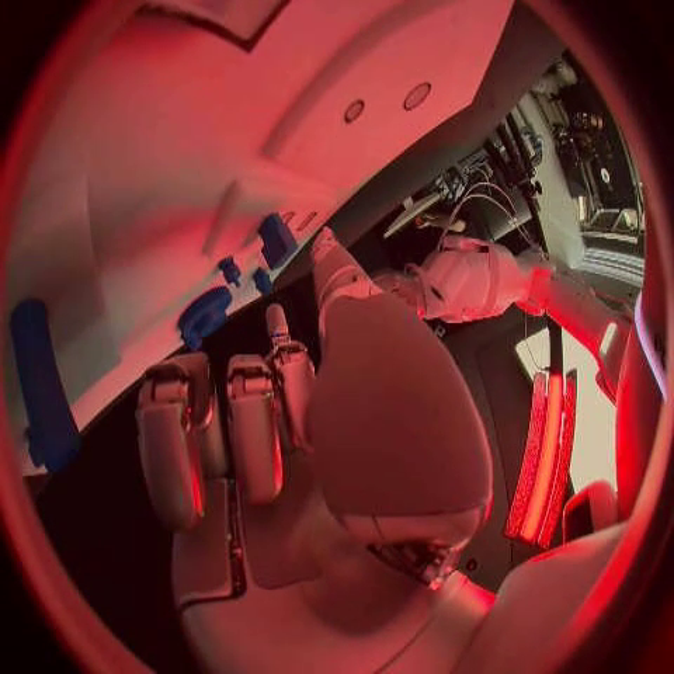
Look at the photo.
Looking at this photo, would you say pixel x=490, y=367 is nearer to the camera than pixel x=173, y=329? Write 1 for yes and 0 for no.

0

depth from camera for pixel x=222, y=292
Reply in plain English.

0.163 m.

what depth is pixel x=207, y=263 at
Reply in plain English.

It's 0.114 m away.

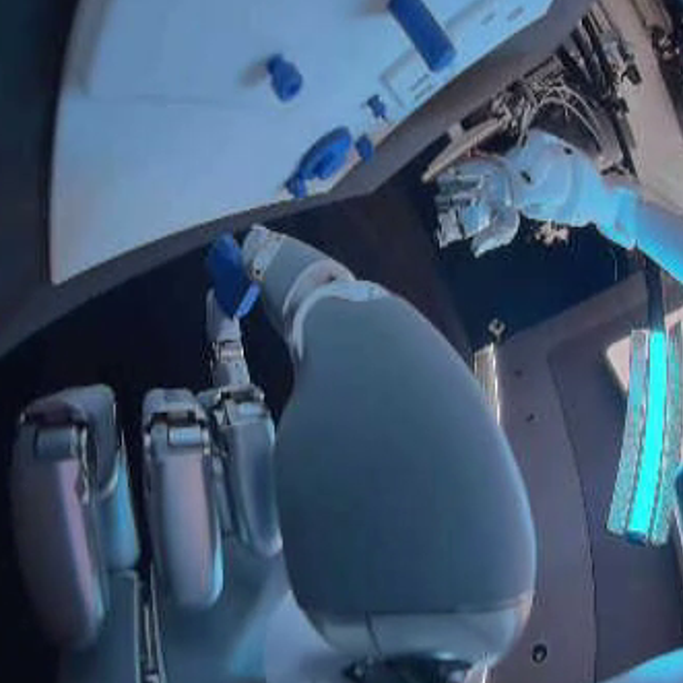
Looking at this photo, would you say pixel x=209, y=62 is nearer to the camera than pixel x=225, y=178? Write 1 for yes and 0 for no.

1

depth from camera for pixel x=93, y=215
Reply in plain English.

0.099 m.

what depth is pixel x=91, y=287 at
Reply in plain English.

It's 0.153 m away.

